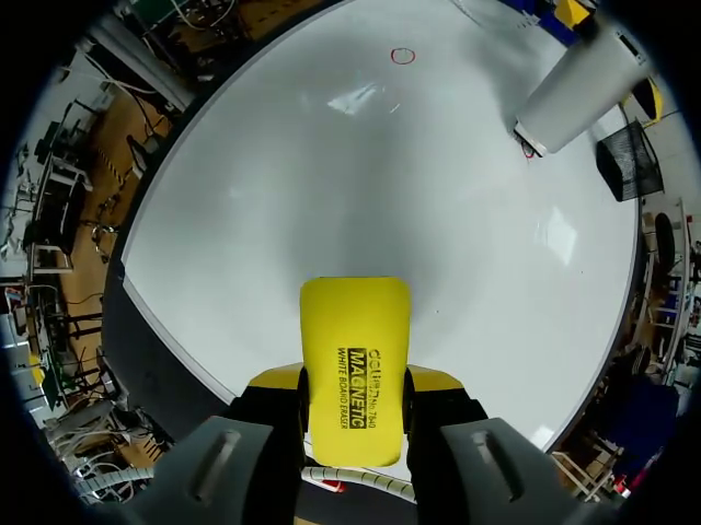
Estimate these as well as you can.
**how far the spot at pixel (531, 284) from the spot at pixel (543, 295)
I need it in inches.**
0.8 in.

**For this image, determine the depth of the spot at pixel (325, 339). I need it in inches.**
3.8 in.

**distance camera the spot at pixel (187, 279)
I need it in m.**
0.164 m.

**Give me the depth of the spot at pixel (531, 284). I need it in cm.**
15.5 cm.

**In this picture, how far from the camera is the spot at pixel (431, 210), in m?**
0.158 m.

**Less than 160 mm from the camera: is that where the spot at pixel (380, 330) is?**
Yes.

